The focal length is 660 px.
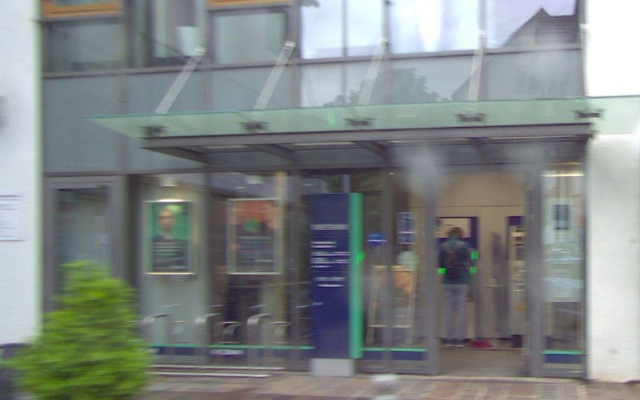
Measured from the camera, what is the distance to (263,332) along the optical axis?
817 centimetres

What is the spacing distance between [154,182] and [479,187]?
15.8 feet

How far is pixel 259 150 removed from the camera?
26.1 ft

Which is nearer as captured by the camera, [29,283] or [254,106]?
[254,106]

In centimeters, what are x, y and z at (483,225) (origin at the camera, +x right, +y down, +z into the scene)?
(260, 38, 1028)

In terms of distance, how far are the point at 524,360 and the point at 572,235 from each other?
1.44 m

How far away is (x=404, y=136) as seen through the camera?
7200 millimetres

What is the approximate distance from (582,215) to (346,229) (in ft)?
8.38

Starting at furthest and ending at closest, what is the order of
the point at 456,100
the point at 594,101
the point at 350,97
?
1. the point at 350,97
2. the point at 456,100
3. the point at 594,101

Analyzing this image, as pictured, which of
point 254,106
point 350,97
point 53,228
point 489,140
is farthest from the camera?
point 53,228

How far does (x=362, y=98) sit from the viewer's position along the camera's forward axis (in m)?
7.59

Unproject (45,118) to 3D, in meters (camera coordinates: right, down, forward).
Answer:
(-3.31, -0.94, 9.02)

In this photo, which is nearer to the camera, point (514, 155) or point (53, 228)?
point (514, 155)

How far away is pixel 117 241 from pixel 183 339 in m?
1.39

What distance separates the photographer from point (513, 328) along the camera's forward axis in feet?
30.0

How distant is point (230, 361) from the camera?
759cm

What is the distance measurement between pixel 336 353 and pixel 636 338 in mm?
3230

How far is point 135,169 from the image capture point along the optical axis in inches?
345

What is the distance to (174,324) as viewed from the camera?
8.47 m

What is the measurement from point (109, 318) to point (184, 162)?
409cm

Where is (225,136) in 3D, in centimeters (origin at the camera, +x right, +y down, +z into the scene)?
(-89, -59, 675)

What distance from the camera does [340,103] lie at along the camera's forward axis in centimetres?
639

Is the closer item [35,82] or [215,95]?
[215,95]
